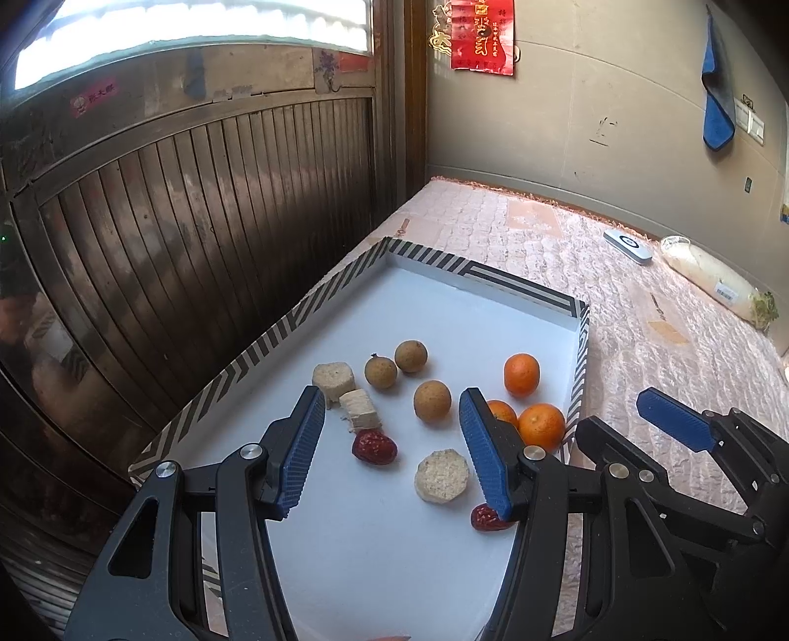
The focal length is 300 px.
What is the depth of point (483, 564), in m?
0.126
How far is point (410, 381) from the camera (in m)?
0.225
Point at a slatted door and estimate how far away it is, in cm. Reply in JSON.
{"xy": [197, 207], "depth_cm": 25.8}
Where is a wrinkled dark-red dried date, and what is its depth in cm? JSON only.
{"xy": [374, 446], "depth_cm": 17.1}
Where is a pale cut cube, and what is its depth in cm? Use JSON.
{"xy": [363, 417], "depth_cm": 18.1}
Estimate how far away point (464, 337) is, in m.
0.258
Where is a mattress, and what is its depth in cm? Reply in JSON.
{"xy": [641, 306], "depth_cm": 29.8}
